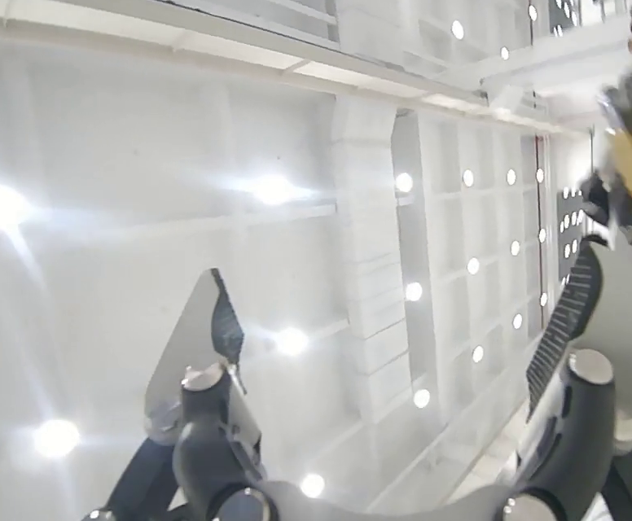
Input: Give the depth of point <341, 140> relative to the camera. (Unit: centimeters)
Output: Roughly 592.0 cm.
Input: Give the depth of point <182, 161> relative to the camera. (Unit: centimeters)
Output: Roughly 508.4 cm.
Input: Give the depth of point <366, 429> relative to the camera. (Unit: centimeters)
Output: Roughly 651.1 cm.
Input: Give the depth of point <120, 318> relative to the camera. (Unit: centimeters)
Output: Roughly 493.1 cm.
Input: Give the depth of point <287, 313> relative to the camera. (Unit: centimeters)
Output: Roughly 589.9 cm.
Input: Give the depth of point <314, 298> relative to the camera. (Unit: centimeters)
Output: Roughly 611.0 cm.
